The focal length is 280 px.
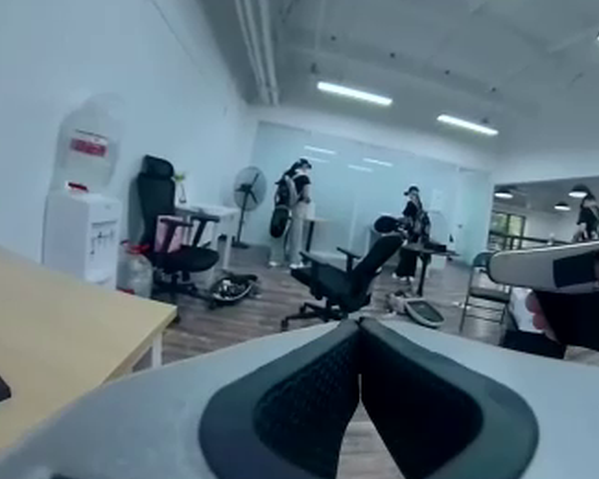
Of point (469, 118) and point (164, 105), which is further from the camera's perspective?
point (469, 118)

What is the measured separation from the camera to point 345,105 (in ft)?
15.901

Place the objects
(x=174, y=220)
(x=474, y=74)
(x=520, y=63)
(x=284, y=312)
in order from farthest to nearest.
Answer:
(x=474, y=74) > (x=520, y=63) > (x=284, y=312) > (x=174, y=220)

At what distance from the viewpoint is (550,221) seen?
15.035 feet

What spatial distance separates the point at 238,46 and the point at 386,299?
3.971m

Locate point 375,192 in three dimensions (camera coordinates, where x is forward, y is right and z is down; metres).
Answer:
(5.011, 1.403, -0.860)

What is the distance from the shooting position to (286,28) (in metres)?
3.688

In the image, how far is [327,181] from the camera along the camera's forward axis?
198.09 inches

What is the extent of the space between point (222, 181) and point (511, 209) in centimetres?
569.7

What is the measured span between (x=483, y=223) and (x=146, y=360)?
5.950 meters

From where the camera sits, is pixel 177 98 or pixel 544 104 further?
pixel 544 104

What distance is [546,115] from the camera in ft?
12.567

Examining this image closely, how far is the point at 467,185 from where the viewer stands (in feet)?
15.917

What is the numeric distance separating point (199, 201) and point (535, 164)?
19.046ft

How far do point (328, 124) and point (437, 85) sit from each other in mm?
2172

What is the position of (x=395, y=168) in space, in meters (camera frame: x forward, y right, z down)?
(4.926, 1.803, -1.321)

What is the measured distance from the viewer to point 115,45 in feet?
4.206

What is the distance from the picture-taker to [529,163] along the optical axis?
407.9cm

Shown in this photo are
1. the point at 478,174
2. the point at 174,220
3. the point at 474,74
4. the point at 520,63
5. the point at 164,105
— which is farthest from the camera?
the point at 478,174

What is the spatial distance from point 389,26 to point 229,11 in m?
2.280

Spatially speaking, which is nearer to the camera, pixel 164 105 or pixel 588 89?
pixel 164 105

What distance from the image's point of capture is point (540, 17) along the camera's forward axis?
6.206 feet

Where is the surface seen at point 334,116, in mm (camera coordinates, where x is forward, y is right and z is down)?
(4892, 623, -2310)
